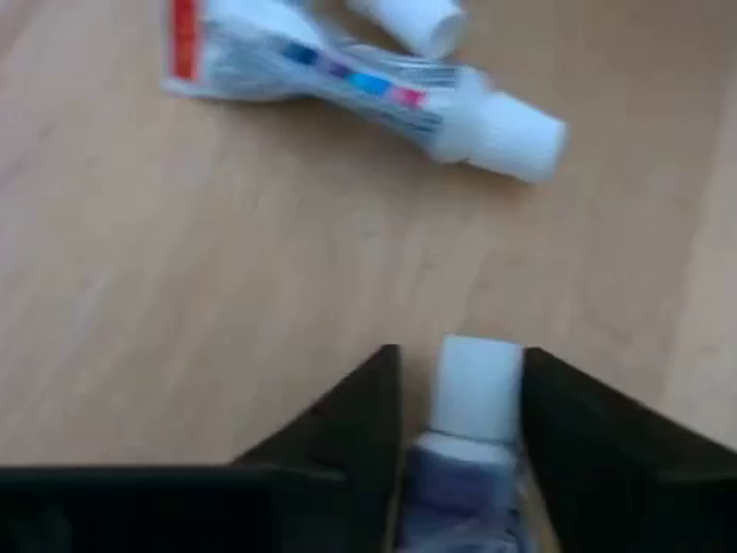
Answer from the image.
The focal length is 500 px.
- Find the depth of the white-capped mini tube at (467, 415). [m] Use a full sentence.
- Measured from the camera, the white-capped mini tube at (467, 415) is 0.087m away.
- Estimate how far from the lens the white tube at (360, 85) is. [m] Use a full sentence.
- The distance between the lens and the white tube at (360, 85) is 0.096m.
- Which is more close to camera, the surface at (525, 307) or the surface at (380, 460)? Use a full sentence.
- Of the surface at (525, 307) and the surface at (380, 460), the shallower in depth is the surface at (380, 460).
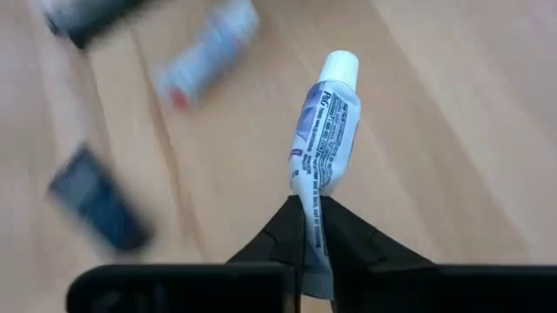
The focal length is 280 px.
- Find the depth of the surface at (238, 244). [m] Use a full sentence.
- Measured from the camera, the surface at (238, 244) is 0.186m away.
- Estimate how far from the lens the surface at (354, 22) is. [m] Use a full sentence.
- The distance between the lens and the surface at (354, 22) is 0.214m.
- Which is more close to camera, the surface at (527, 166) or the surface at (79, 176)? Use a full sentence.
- Of the surface at (527, 166) and the surface at (79, 176), the shallower in depth is the surface at (527, 166).
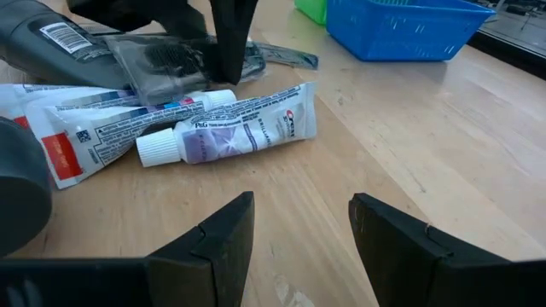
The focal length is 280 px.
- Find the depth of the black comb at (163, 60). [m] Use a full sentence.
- Measured from the camera, the black comb at (163, 60) is 0.162m away.
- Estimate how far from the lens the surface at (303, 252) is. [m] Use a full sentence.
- The distance between the lens and the surface at (303, 252) is 0.118m.
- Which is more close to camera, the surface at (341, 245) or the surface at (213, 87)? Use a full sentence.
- Of the surface at (341, 245) and the surface at (213, 87), the shallower in depth is the surface at (341, 245).
